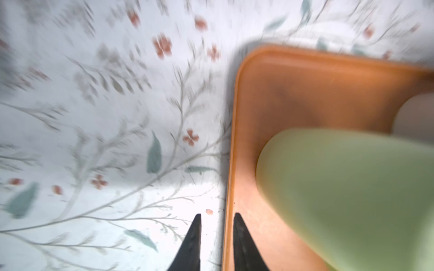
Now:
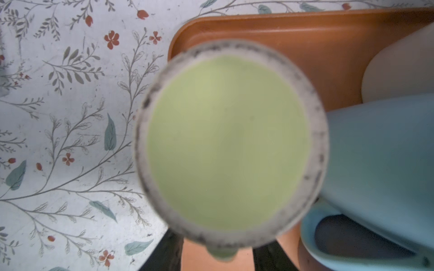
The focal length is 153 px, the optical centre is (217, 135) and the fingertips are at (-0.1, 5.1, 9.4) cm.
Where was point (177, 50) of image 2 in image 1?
[241, 74]
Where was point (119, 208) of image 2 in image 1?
[161, 236]
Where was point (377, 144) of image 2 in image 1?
out of view
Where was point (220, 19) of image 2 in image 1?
[289, 52]
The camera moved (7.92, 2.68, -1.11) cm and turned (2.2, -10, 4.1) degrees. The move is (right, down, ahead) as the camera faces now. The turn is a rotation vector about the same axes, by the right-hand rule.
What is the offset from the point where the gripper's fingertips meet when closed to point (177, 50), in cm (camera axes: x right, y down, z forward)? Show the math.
In image 1: (241, 74)
Lens distortion: small
Corrected for the turn = (241, 74) rotated by (-2.2, 10, -4.1) degrees = (264, 76)
Shift in x = 264 - 177 = 87 px
Pixels from centre = 264 - 217 = 47 px
Depth = (focal length * move right - pixels from centre * move ahead) / shift = (153 * 7.92 - 47 * (-1.11)) / 87 = (1211.76 - (-52.17)) / 87 = 1263.93 / 87 = 14.5 cm
Right of the camera ≈ -3.8 cm
Down from the camera ≈ -7.6 cm
From the fingertips = (right, down, depth) - fingertips = (-3.8, -7.6, 14.5) - (-0.1, 5.1, 9.4) = (-3.7, -12.7, 5.1) cm
Between the fingers? no
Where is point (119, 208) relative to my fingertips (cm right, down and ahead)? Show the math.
In image 1: (161, 236)
Lens distortion: small
Corrected for the turn = (161, 236) rotated by (-2.2, 10, -4.1) degrees = (196, 243)
Shift in x = 196 - 119 = 77 px
Pixels from centre = 196 - 217 = -21 px
Depth = (focal length * move right - pixels from centre * move ahead) / shift = (153 * 7.92 - (-21) * (-1.11)) / 77 = (1211.76 - 23.31) / 77 = 1188.45 / 77 = 15.4 cm
Right of the camera ≈ -9.8 cm
Down from the camera ≈ 6.9 cm
From the fingertips = (right, down, depth) - fingertips = (-9.8, 6.9, 15.4) - (-0.1, 5.1, 9.4) = (-9.7, 1.8, 6.0) cm
Between the fingers? no
